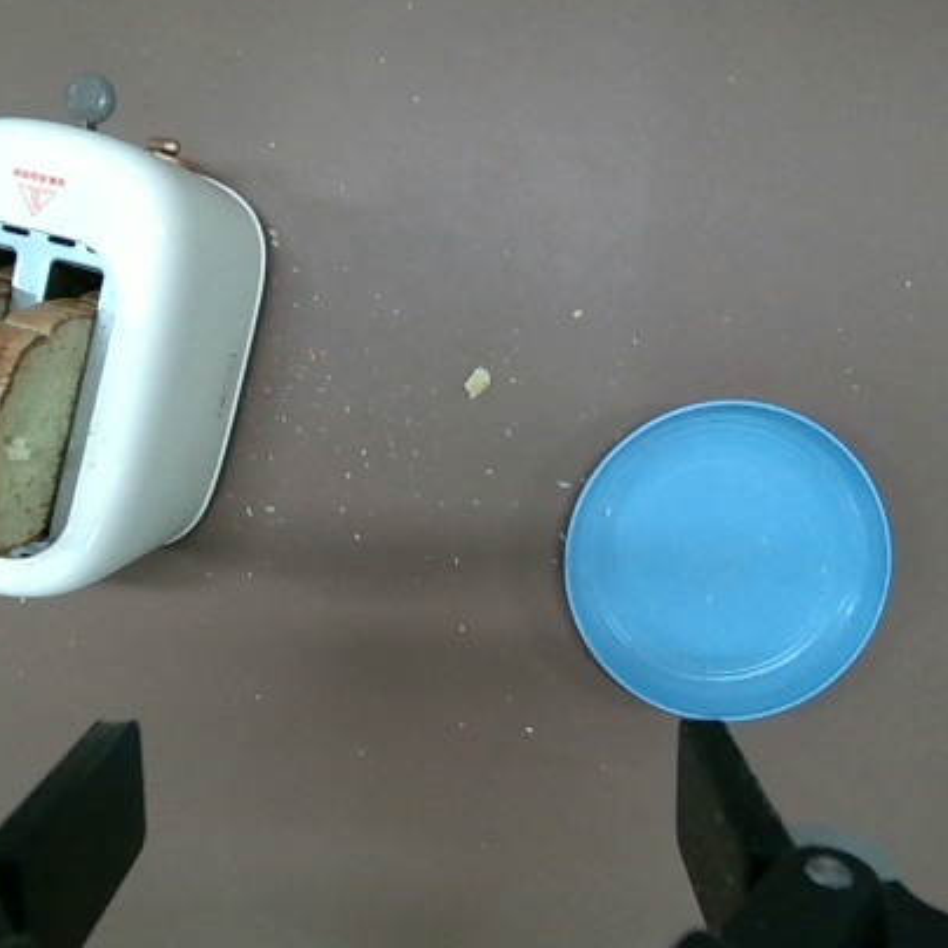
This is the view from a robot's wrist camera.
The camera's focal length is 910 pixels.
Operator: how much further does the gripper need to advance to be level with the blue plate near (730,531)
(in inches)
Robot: 15.7 inches
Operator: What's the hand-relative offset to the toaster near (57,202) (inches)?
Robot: left: 6.9 inches, then up: 5.0 inches, then forward: 10.1 inches
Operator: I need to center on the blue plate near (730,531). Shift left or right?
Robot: right
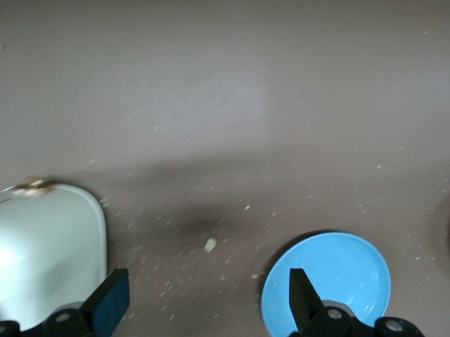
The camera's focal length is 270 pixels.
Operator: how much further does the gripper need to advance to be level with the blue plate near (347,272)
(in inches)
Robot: 9.5 inches
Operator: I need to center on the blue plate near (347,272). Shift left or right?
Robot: right
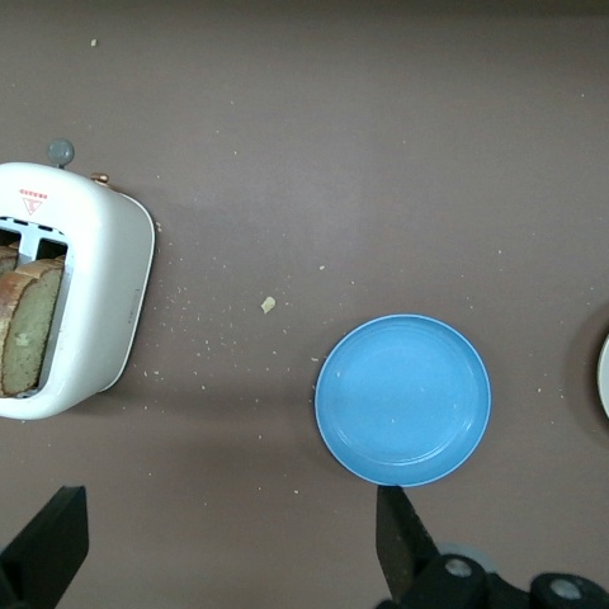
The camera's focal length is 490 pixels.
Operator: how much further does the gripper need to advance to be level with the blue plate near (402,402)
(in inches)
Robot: 15.8 inches
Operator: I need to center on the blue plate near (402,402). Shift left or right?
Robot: right
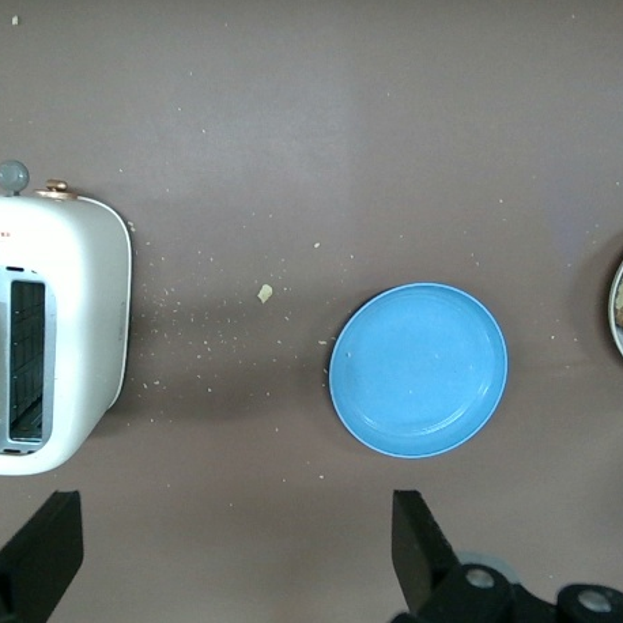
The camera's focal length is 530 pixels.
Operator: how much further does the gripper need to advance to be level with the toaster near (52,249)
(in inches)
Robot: 9.2 inches
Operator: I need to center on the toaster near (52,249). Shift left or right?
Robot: left
